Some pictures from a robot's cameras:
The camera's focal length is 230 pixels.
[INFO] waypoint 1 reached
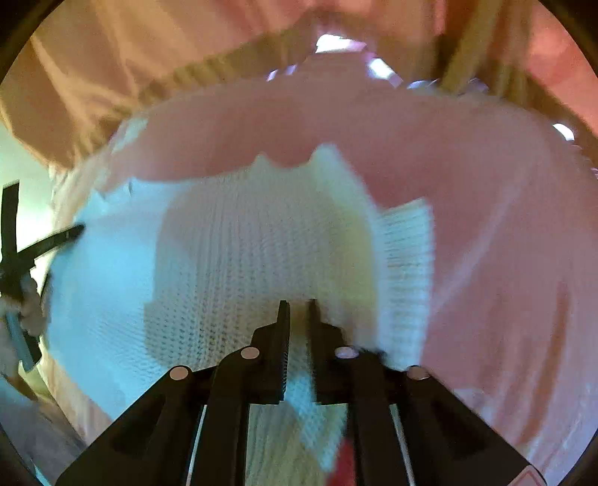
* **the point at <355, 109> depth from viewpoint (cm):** 20.2
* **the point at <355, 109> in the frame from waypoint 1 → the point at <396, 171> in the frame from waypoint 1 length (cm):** 9.4
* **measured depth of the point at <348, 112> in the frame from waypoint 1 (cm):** 20.2
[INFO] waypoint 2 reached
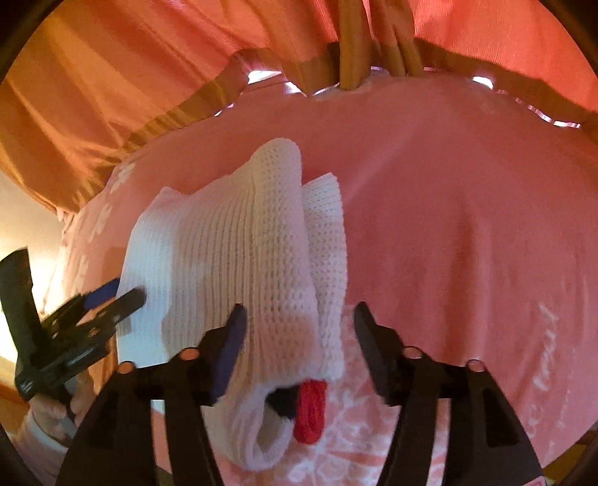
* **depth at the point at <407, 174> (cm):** 23.3
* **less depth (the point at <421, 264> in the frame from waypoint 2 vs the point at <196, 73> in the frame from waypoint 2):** point at <421, 264> in the frame from waypoint 2
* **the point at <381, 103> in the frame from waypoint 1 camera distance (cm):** 20.1
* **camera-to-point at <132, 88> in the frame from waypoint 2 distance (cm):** 28.6
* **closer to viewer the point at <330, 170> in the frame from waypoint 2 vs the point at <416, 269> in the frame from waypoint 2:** point at <416, 269> in the frame from waypoint 2
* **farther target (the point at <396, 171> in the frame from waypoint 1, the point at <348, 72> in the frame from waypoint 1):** point at <348, 72> in the frame from waypoint 1
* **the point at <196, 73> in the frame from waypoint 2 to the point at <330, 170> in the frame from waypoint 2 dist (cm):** 36.5
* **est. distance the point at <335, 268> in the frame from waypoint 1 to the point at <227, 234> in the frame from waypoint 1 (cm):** 7.9
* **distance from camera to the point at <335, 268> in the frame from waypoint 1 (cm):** 12.6
